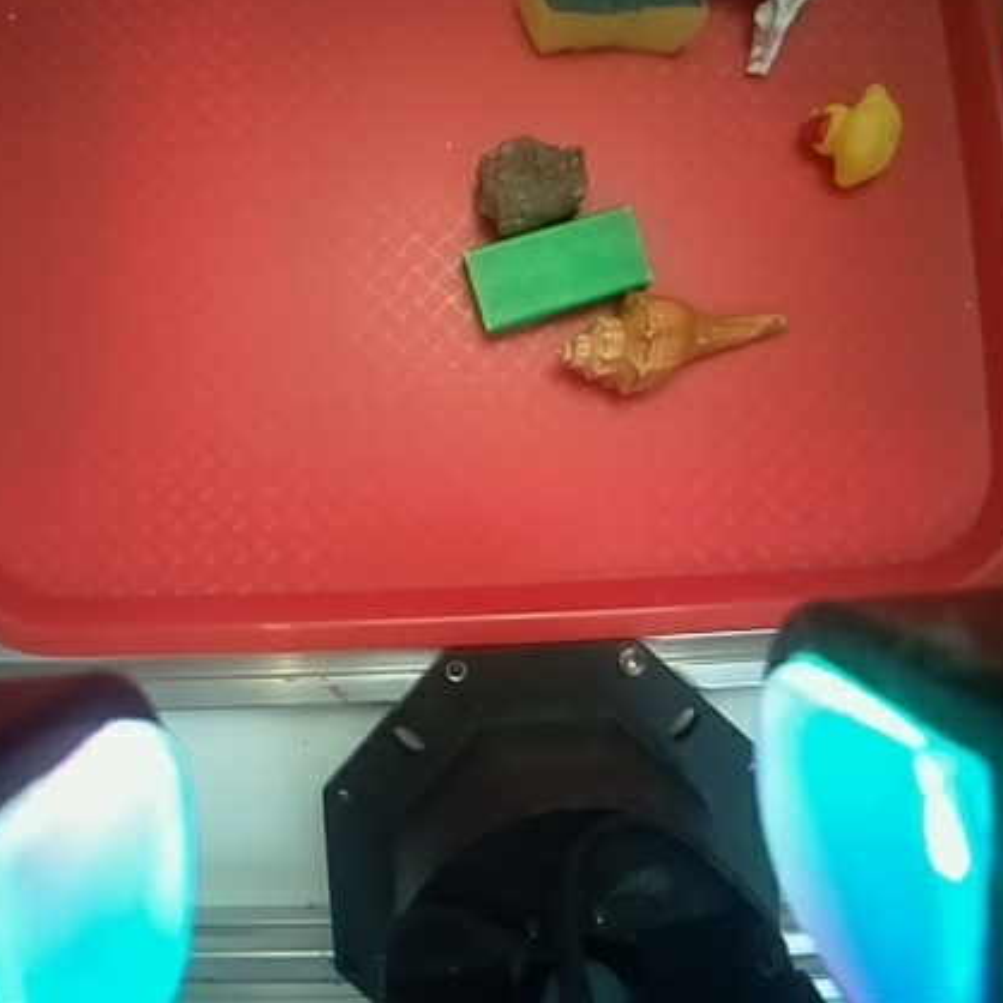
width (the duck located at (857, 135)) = 30mm
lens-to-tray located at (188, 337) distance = 288mm
